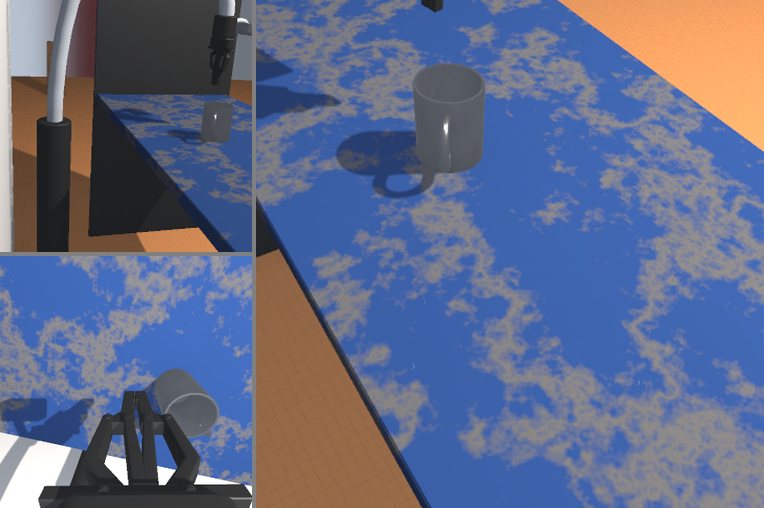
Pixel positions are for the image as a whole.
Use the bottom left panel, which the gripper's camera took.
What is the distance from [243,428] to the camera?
0.33m

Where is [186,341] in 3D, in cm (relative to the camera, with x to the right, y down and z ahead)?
(10.6, -7.0, 25.4)

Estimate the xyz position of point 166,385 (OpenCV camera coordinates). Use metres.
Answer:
(0.064, 0.004, 0.240)

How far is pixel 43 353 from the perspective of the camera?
0.27m

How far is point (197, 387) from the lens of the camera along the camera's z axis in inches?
8.28

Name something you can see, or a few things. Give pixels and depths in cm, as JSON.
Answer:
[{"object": "mug", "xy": [188, 408], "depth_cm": 27.4}]

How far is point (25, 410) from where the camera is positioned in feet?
1.07

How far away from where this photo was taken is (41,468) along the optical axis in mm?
620

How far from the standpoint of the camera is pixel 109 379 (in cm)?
28.9

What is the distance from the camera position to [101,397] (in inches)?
12.10

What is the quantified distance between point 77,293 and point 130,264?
0.09 m

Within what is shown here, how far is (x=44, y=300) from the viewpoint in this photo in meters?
0.23
